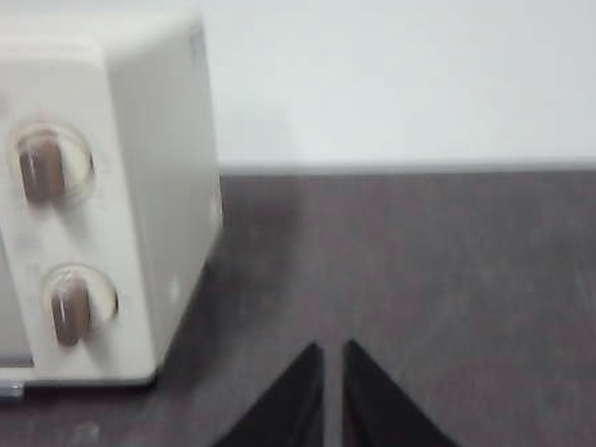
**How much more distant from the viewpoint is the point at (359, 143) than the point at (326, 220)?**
0.138 metres

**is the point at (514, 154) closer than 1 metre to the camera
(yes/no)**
yes

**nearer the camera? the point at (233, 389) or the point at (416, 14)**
the point at (233, 389)

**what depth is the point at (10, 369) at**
0.335 metres

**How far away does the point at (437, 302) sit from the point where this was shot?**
0.446 metres

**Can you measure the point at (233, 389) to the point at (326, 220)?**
0.256 metres

